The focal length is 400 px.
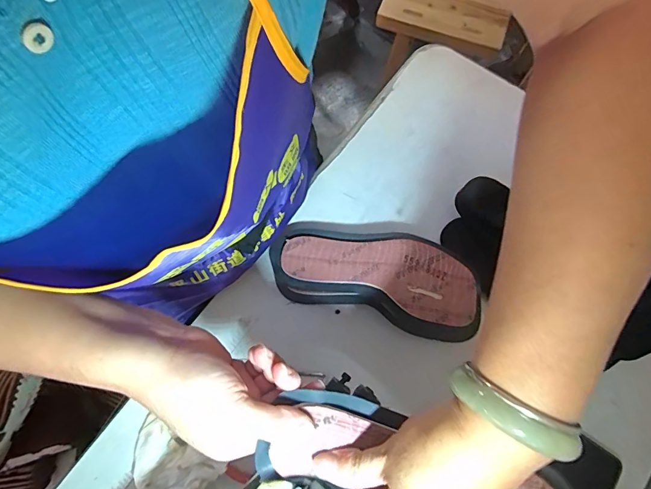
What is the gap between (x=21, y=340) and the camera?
0.257 m

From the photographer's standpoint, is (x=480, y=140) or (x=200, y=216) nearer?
(x=200, y=216)

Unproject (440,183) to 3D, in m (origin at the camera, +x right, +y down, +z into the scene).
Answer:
(0.156, -0.082, 0.525)

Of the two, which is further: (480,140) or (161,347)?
(480,140)

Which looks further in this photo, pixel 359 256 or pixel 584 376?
pixel 359 256

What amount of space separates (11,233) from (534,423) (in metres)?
0.252

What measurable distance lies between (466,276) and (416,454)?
280 millimetres

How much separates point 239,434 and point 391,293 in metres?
0.241

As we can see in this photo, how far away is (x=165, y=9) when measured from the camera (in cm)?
16.0

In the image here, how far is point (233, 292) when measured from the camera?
508mm

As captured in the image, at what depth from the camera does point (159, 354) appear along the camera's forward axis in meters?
0.254

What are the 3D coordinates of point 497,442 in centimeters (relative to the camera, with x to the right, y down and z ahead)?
(8.7, 9.9, 19.5)

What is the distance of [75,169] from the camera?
18.9cm

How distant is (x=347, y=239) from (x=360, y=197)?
0.237 feet

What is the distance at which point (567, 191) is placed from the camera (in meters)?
0.171

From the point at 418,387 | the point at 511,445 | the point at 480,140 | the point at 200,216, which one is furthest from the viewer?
the point at 480,140

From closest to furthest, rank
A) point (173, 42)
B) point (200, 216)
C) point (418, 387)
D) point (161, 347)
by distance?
point (173, 42) → point (161, 347) → point (200, 216) → point (418, 387)

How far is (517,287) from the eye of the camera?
0.194 meters

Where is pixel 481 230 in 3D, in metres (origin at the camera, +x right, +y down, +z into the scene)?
(0.187, -0.017, 0.463)

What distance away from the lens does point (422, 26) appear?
1005 millimetres

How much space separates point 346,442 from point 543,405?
143mm

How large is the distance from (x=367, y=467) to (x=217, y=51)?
251mm

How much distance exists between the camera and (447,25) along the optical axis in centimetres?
100.7
